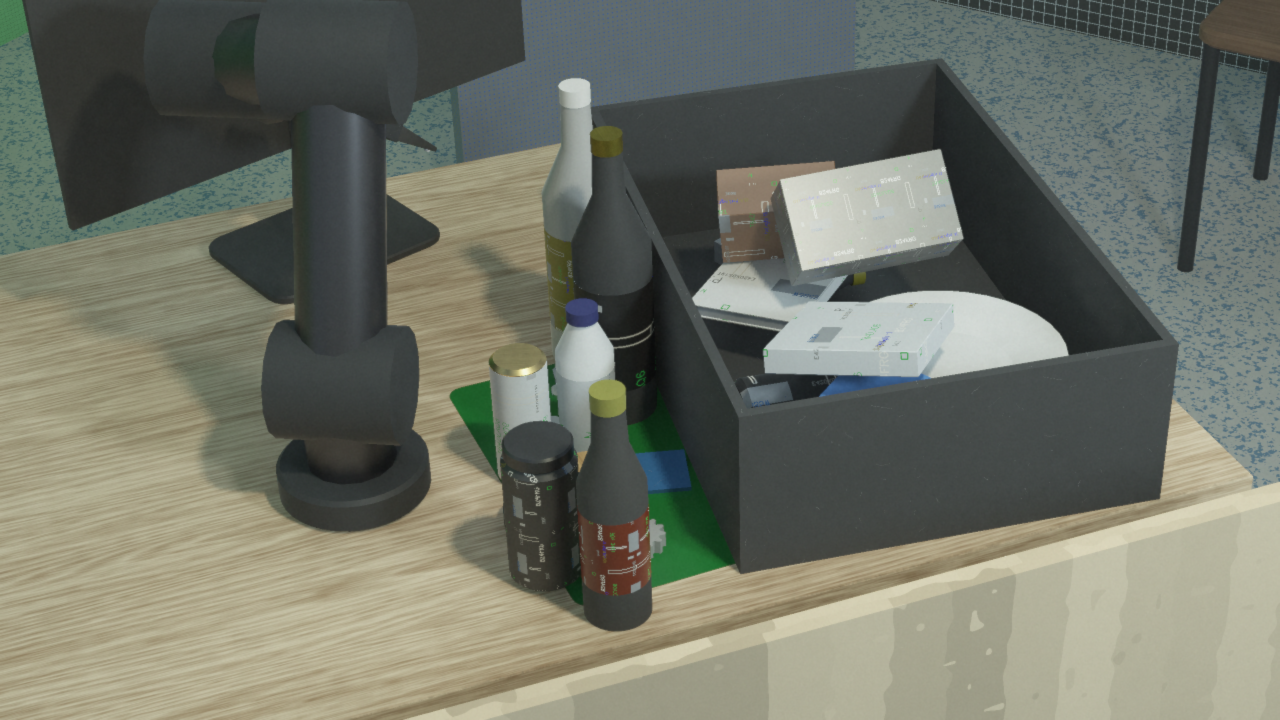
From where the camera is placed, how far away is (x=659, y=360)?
2.15 meters

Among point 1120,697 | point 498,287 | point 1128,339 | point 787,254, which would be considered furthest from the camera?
point 498,287

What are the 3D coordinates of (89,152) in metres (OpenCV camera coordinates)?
(-0.553, -0.208, 2.190)

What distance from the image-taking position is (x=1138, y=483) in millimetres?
1985

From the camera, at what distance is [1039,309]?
7.212ft

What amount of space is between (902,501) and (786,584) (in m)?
0.13

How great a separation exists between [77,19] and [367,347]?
47.4cm

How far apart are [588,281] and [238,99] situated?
1.189 feet

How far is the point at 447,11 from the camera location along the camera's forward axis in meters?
2.41

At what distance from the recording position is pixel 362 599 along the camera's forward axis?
192.0 centimetres

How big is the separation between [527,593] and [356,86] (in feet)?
1.53

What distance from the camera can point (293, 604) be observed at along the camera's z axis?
1917 millimetres

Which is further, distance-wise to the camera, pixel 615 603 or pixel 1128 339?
pixel 1128 339

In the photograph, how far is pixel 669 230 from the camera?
242.1cm

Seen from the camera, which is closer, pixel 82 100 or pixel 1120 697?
pixel 1120 697

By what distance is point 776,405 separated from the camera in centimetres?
185.0

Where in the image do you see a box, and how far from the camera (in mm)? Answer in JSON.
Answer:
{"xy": [860, 339], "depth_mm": 1950}

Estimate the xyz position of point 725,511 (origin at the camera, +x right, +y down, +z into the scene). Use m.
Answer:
(0.077, 0.136, 1.952)
